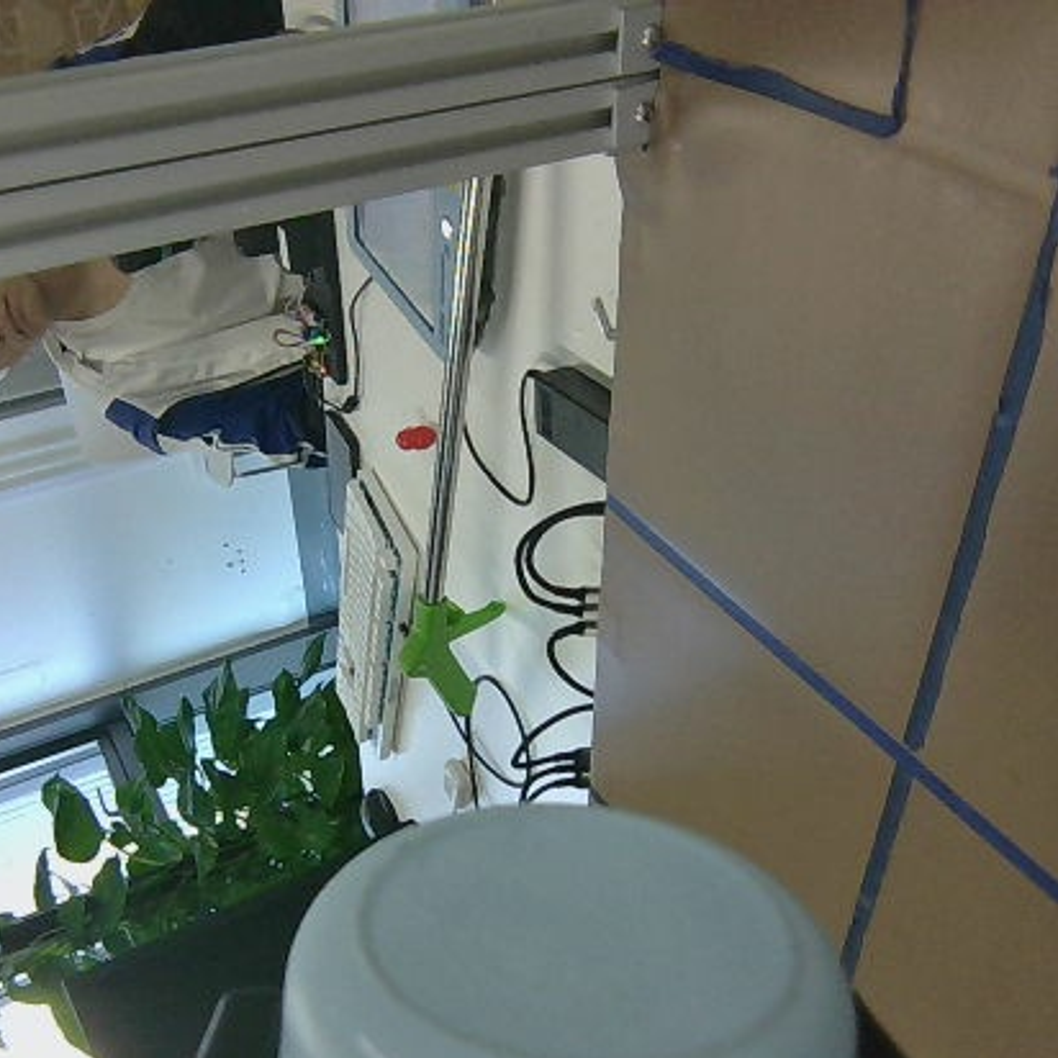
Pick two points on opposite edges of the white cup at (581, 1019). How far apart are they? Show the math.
True span ≈ 5.6 cm
Edge pixels: (283, 1019), (853, 1019)
Span in the image = 853 − 283 = 570 px
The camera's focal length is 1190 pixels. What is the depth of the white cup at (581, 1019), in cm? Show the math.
Distance from the camera = focal length × true span ÷ span in the image = 1190 × 5.6 ÷ 570 = 11.7 cm
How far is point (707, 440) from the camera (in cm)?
58.5
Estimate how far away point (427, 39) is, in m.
0.462
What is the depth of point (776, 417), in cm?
53.1
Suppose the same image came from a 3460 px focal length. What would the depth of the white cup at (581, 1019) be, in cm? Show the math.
Distance from the camera = focal length × true span ÷ span in the image = 3460 × 5.6 ÷ 570 = 34.0 cm
